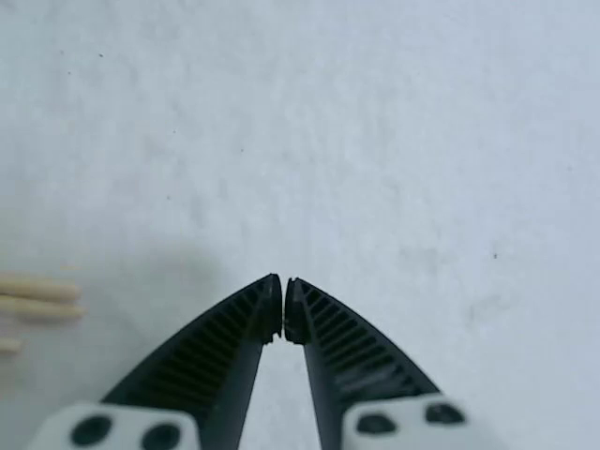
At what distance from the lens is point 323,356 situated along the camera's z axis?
0.097 meters

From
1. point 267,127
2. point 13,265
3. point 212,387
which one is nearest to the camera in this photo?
point 212,387

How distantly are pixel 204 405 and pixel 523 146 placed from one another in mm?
230

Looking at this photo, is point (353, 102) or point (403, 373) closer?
point (403, 373)

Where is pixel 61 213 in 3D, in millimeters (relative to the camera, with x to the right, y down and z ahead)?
(-83, -4, 141)

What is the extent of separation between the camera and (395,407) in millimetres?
77

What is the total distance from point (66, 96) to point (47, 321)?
77mm

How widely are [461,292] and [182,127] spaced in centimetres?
15.3

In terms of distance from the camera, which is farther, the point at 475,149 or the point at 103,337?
the point at 475,149

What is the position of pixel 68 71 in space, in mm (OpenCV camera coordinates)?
(-86, -55, 151)

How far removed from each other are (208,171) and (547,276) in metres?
0.193

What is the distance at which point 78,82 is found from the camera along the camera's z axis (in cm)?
15.2

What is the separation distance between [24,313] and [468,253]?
19.2cm

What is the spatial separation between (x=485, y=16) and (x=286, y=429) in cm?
24.6

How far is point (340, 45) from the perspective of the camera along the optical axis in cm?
20.6

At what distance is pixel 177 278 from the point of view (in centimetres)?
15.0

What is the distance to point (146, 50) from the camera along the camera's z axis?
164 mm

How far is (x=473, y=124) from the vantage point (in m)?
0.232

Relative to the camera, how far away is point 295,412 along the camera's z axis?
17.5 centimetres

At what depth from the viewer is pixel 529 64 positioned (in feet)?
0.837

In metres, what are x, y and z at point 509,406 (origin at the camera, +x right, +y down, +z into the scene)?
(0.100, 0.091, 0.213)

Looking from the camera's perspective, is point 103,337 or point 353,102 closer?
point 103,337

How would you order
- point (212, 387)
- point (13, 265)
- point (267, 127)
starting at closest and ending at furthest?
point (212, 387) < point (13, 265) < point (267, 127)
